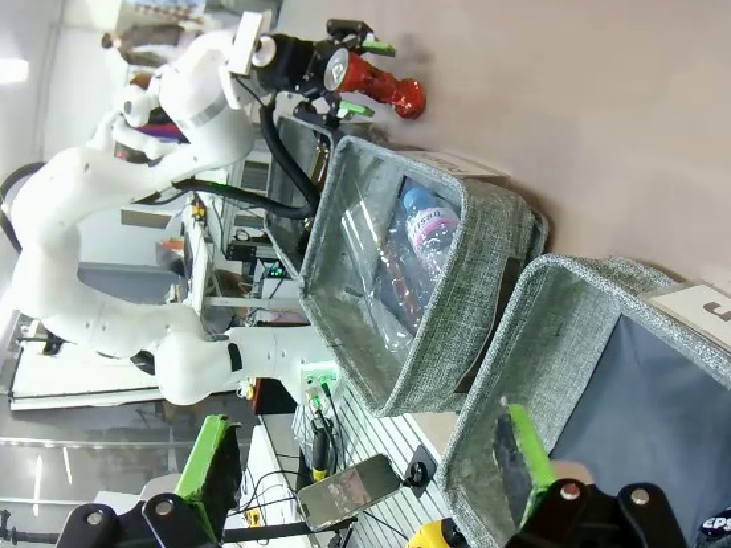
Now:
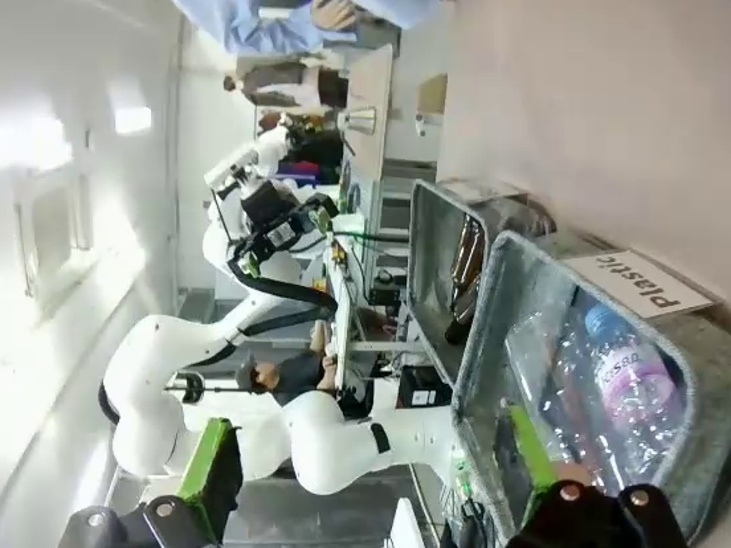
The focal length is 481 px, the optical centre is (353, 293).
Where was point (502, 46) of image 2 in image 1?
[365, 9]
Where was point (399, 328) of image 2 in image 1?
[254, 286]
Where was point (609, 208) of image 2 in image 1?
[431, 124]
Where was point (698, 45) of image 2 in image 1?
[507, 4]
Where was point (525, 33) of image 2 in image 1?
out of view
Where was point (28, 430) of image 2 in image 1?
out of view
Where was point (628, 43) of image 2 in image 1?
[459, 4]
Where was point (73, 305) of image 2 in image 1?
out of view
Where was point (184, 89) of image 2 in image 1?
[62, 44]
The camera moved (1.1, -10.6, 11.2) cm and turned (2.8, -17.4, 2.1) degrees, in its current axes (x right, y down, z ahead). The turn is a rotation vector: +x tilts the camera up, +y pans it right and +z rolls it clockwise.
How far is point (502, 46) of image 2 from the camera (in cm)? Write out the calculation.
Match in image 1: (365, 9)
Lens distortion: too large to triangulate
Estimated depth ≈ 59.6 cm
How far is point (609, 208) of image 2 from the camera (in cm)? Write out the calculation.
Match in image 1: (431, 124)
Lens distortion: too large to triangulate
Estimated depth ≈ 40.0 cm
